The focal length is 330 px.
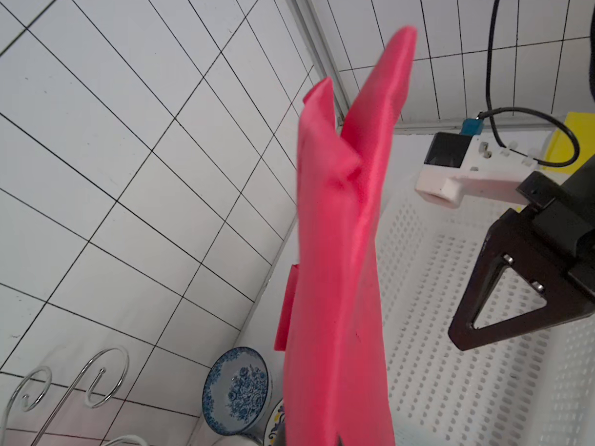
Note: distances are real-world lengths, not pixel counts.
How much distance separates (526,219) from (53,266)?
1.483 ft

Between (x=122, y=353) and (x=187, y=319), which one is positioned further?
(x=187, y=319)

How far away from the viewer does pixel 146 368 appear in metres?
0.470

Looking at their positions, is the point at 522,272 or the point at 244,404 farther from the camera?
the point at 244,404

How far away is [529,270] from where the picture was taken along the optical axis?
0.175 m

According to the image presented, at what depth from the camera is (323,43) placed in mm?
672

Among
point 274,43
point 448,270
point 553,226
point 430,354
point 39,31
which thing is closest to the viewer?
point 553,226

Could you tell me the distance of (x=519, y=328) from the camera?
177mm

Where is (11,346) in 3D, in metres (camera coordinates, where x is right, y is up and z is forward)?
(-0.307, -0.125, 0.343)

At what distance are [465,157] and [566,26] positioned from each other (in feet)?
1.409

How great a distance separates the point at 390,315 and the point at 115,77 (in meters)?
0.466

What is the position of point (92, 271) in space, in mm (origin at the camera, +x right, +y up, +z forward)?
(-257, -58, 407)

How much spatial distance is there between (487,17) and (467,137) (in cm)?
40.5

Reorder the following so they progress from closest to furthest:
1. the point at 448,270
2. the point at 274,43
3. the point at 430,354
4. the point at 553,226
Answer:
the point at 553,226, the point at 430,354, the point at 448,270, the point at 274,43

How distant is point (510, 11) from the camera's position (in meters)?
0.499

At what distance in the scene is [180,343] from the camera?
1.677 feet

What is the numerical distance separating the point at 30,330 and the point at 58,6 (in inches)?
12.92

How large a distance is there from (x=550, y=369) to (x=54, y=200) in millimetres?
589

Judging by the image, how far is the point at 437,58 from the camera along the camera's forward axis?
23.51 inches

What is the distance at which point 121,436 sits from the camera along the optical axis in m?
0.436

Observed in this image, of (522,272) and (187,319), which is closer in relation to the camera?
(522,272)

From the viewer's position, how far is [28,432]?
35.1cm

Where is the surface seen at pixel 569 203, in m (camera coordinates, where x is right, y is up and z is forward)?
(0.140, 0.009, 0.170)
